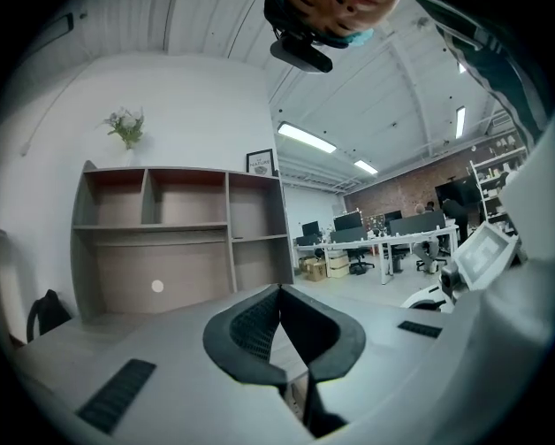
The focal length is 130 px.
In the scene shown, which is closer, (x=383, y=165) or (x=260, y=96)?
(x=260, y=96)

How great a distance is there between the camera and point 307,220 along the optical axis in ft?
14.23

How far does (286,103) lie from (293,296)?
7.973ft

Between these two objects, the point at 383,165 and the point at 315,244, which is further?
the point at 383,165

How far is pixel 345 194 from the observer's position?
16.916ft

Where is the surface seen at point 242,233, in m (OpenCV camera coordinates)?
(-0.170, 0.052, 0.636)

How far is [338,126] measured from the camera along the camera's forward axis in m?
2.12

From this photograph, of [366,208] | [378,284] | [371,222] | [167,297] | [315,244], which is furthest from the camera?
[366,208]

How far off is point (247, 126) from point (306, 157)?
2.67 metres

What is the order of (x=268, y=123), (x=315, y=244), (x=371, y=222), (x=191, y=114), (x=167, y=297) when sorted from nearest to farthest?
(x=167, y=297) → (x=191, y=114) → (x=268, y=123) → (x=371, y=222) → (x=315, y=244)

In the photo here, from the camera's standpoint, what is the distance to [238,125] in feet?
2.42

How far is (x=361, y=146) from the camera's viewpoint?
2.71m

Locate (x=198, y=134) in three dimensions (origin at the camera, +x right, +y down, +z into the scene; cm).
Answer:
(-43.9, -48.6, 59.5)

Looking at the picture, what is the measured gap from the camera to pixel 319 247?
3.06 metres

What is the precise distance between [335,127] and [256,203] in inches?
102.63

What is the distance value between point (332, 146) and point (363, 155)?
1.76 metres

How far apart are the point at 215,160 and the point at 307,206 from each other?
4.06 metres

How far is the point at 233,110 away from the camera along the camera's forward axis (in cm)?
74.0

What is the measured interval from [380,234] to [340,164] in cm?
242.0

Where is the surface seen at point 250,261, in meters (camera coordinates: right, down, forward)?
(-0.130, 0.188, 0.623)

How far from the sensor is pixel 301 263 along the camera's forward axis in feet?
11.96

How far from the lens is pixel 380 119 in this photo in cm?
184.6

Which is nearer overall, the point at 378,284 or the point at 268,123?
the point at 268,123
